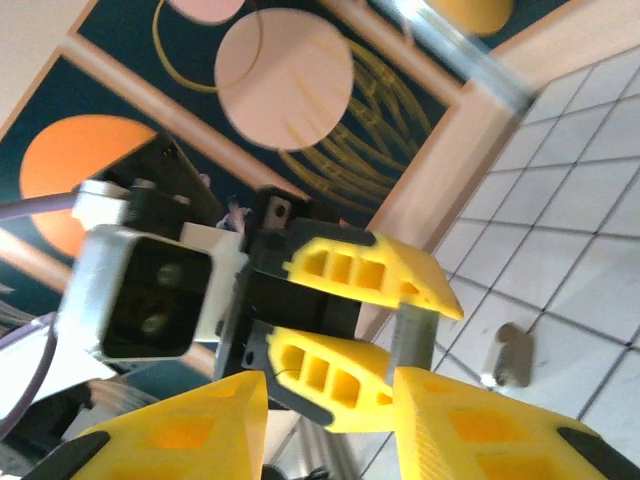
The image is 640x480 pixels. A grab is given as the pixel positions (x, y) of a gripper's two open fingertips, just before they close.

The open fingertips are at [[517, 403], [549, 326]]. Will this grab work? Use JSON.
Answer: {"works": false, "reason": "slips"}

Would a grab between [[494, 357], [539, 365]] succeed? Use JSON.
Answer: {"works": true}

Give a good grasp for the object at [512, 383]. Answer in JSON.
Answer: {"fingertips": [[500, 398], [528, 324]]}

